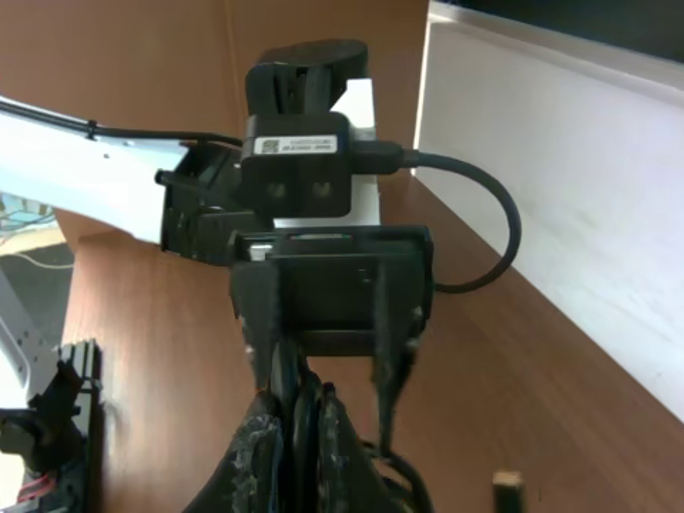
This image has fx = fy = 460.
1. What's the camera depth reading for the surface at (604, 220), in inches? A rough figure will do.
27 in.
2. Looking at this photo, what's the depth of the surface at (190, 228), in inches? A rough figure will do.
12 in.
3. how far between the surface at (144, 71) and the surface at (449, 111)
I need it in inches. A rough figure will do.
24 in.
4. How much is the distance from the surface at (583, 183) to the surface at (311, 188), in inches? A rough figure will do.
25 in.
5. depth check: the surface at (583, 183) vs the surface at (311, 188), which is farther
The surface at (583, 183).
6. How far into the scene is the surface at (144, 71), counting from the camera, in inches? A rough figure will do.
32 in.
